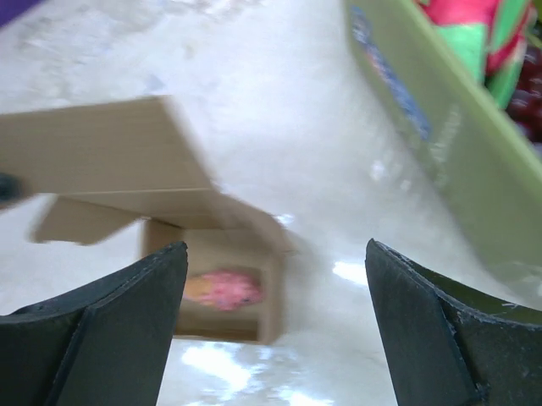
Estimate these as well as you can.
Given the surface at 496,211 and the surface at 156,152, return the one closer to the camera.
the surface at 156,152
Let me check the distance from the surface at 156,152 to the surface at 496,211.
19 centimetres
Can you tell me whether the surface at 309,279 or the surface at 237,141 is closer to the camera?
the surface at 309,279
